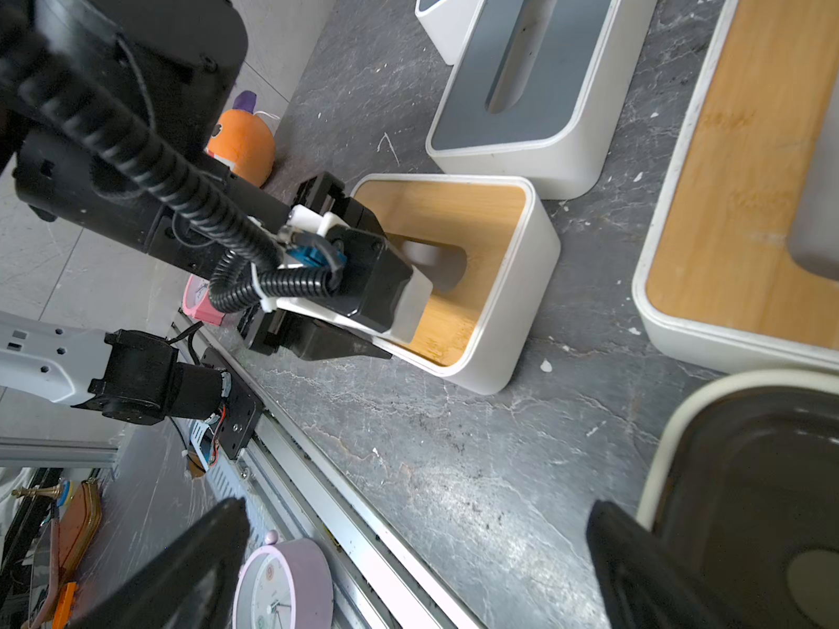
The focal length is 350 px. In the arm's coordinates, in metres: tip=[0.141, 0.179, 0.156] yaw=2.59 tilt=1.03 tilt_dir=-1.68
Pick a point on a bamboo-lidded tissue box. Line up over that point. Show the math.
Bamboo-lidded tissue box: at (792, 267)
Where the gripper would land: (572, 501)
Gap right in the image ≈ 0.109 m
Gap up in the image ≈ 0.080 m
Image right, in the arm's axes = (cos(yaw), sin(yaw)) = (cos(2.59), sin(2.59)) = (-0.852, 0.524)
Image up, in the arm's axes = (-sin(yaw), cos(yaw)) = (-0.524, -0.852)
Move = gap right × image right + gap up × image up = 0.109 × (-0.852, 0.524) + 0.080 × (-0.524, -0.852) = (-0.135, -0.011) m
Target = tip + move = (0.141, 0.179) + (-0.135, -0.011) = (0.006, 0.168) m
Length of the move = √((-0.135)² + (-0.011)²) = 0.135 m
Lined up before moving (within 0.02 m)? 0.135 ≥ 0.02, so no
